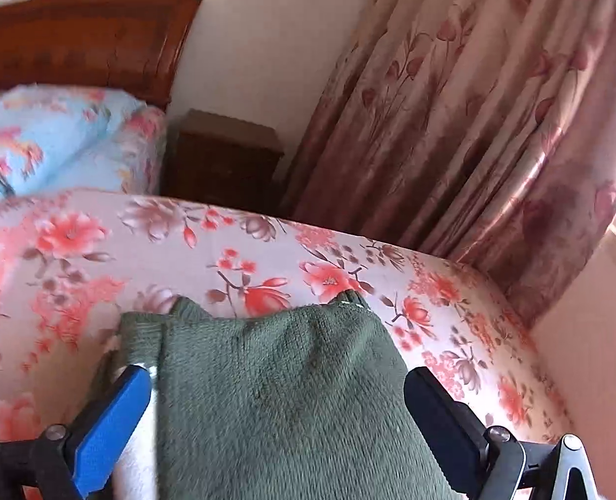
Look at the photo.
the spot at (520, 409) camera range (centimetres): 31
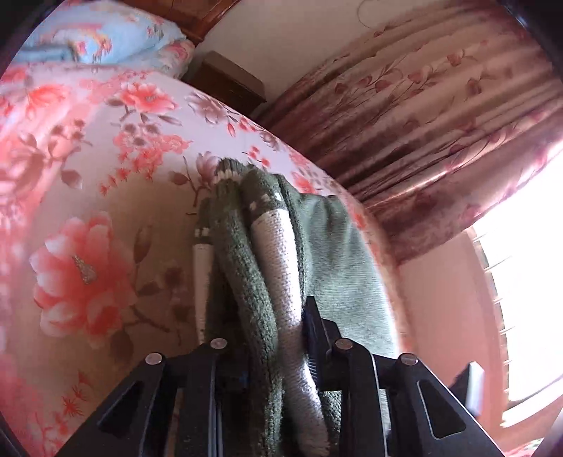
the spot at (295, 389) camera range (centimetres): 8
